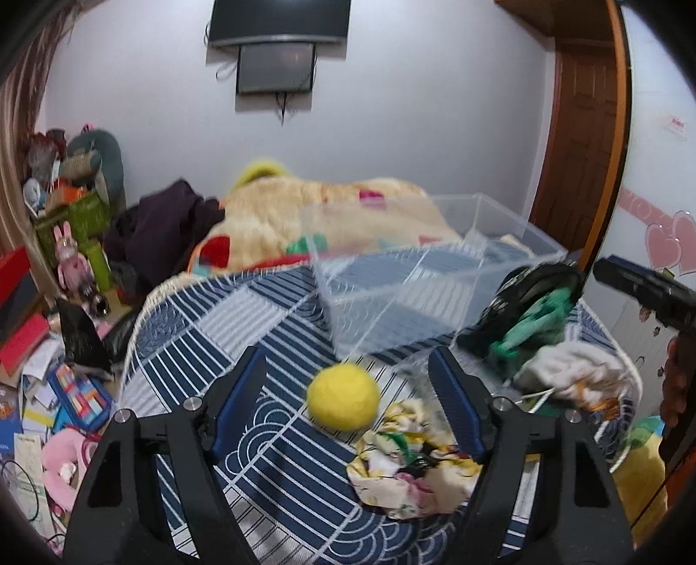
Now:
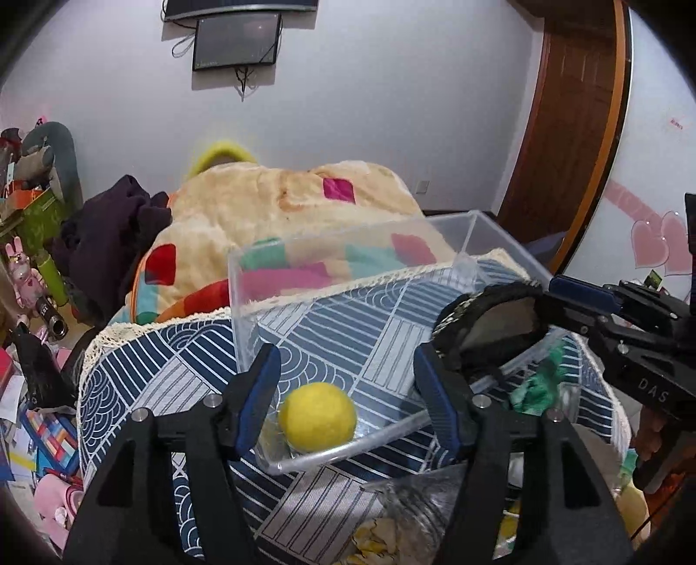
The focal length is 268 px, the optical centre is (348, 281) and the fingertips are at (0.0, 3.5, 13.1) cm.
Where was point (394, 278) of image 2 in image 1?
[418, 247]
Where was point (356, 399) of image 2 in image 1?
[390, 312]
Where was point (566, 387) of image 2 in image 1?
[568, 322]
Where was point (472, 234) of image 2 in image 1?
[479, 214]
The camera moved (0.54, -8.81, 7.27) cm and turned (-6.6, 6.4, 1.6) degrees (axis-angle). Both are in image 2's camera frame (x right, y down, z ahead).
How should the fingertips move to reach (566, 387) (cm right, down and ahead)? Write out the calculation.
Match in image 1: (568, 322)
Lens distortion: too large to triangulate
Depth ≈ 18.3 cm
Right of the camera ≈ 21.6 cm
Down from the camera ≈ 10.6 cm
Offset = (right, down, depth) − fingertips = (21.6, 10.6, 18.3) − (0.0, 3.5, 13.1) = (21.6, 7.1, 5.2) cm
Would the fingertips close on that exact spot? no
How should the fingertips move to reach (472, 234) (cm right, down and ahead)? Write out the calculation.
Match in image 1: (479, 214)
Lens distortion: too large to triangulate
Depth ≈ 27.3 cm
Right of the camera ≈ 13.8 cm
Down from the camera ≈ -5.1 cm
Offset = (right, down, depth) − fingertips = (13.8, -5.1, 27.3) − (0.0, 3.5, 13.1) = (13.8, -8.6, 14.2) cm
Would the fingertips close on that exact spot? no
